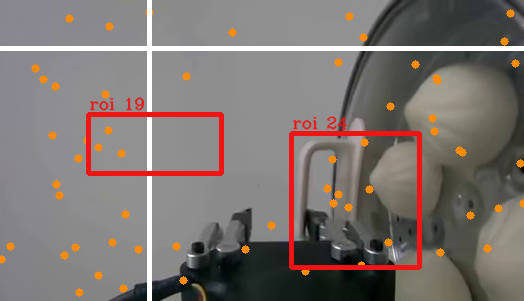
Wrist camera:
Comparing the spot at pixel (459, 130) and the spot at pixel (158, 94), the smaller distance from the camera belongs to the spot at pixel (459, 130).
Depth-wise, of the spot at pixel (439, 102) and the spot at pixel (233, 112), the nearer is the spot at pixel (439, 102).
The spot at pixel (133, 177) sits 54.1 cm from the camera.
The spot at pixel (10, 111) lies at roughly 53.0 cm from the camera.
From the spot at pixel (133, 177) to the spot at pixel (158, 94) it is 17.4 cm.
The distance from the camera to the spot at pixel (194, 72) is 50.8 cm.
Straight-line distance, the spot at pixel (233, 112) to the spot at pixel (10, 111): 44.8 cm.
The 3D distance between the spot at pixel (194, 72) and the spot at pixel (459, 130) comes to 44.4 cm.
